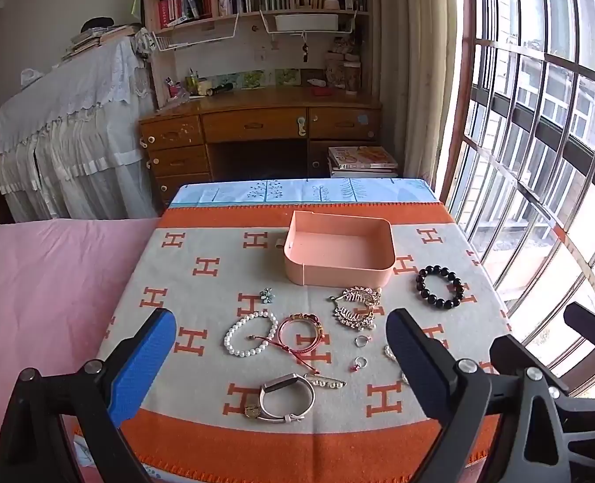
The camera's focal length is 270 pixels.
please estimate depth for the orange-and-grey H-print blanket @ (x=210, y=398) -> ~0.294m
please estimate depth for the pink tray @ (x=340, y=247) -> ~0.491m
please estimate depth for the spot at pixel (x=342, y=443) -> ~0.249m
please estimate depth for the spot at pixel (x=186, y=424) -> ~0.262m
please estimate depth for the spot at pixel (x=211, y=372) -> ~0.321m
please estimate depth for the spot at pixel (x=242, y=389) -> ~0.305m
